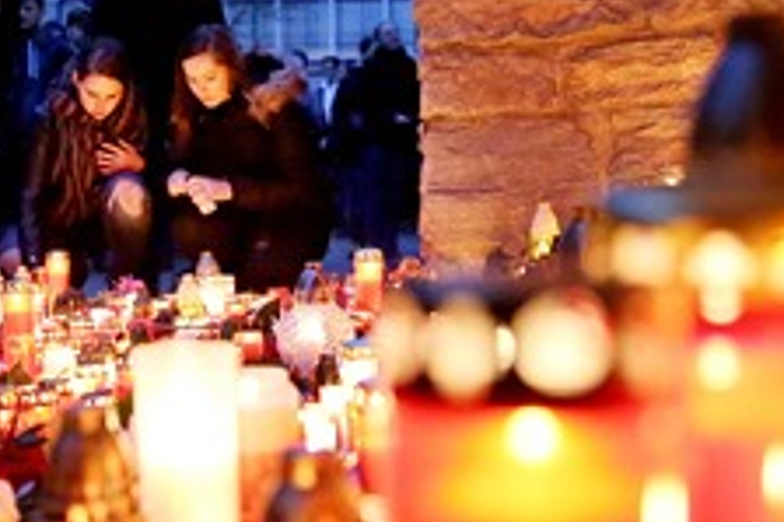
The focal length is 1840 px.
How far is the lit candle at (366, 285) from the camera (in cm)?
427.5
